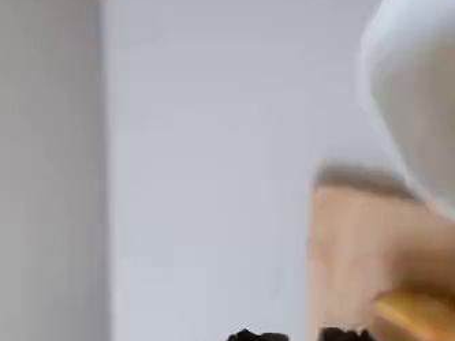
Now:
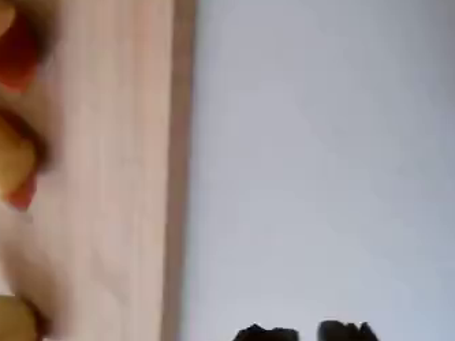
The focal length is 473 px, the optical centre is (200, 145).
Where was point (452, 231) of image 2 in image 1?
out of view
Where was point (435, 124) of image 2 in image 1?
out of view
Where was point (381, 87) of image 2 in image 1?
out of view
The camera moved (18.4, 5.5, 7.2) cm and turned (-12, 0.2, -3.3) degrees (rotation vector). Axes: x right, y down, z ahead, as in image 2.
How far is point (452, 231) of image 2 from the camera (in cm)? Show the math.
Same point in image 1: out of view, so can't triangulate
Depth by eye ≈ 8.4 cm
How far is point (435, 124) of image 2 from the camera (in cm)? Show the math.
Same point in image 1: out of view, so can't triangulate
Depth by eye ≈ 8.1 cm
